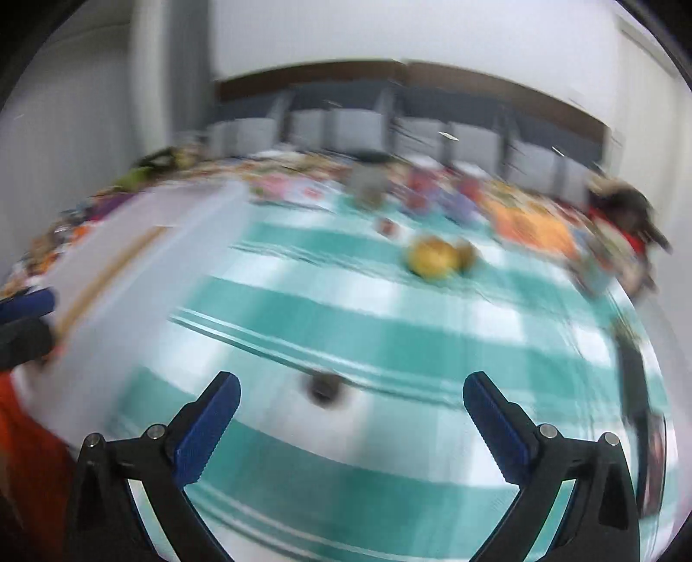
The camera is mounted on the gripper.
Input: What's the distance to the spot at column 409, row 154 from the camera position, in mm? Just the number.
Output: 1155
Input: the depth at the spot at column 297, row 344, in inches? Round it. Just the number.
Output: 11
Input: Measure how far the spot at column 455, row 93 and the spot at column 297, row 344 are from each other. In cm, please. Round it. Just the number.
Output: 137
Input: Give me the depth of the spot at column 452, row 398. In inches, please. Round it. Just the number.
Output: 9
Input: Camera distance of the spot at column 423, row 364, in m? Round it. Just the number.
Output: 0.27
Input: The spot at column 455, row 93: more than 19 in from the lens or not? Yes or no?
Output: yes
